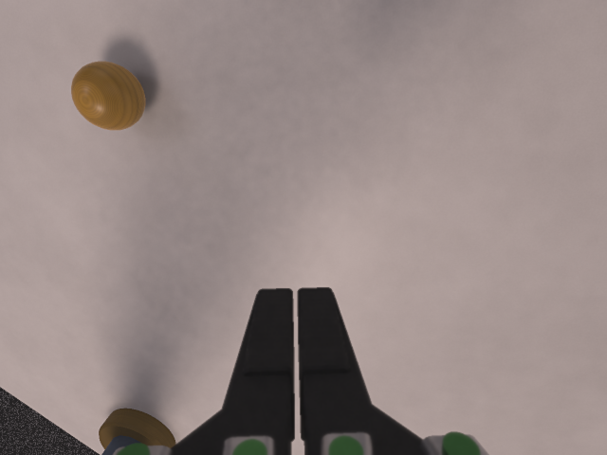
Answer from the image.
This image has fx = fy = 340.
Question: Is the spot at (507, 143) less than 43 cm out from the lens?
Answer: Yep

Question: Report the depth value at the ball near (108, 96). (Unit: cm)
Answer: 19.3 cm

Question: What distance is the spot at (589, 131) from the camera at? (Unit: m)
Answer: 0.183 m

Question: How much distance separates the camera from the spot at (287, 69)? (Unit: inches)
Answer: 7.9 in

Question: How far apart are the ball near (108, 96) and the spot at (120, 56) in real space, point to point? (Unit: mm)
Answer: 43 mm

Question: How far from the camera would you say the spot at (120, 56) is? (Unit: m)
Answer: 0.217 m

